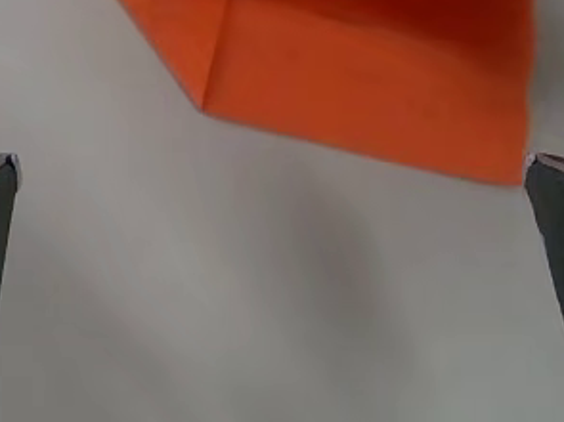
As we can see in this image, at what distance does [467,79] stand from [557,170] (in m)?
0.08

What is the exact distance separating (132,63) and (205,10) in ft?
0.08

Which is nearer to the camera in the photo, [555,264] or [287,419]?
[555,264]

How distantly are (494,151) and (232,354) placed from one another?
0.242ft

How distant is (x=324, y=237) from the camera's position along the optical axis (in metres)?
0.15

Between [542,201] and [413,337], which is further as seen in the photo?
[413,337]

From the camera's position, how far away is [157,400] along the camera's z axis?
134 millimetres

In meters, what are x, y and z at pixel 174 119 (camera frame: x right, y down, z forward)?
(-0.023, -0.020, 0.158)

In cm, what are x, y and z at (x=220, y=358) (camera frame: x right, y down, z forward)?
(-1.1, 2.6, 14.0)

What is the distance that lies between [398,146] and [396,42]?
0.03 metres

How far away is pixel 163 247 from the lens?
0.476 ft

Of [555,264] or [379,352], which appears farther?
[379,352]

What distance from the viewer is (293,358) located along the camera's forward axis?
142 mm

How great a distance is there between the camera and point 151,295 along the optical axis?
0.462 feet

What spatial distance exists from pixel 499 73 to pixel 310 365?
0.08 m

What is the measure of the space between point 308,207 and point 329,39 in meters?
0.04

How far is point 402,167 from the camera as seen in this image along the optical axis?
16.4 centimetres

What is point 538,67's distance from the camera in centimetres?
17.8

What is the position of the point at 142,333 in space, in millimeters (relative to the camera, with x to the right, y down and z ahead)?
(-25, 22, 137)

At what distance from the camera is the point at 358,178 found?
161 mm

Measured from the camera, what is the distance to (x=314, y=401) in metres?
0.14
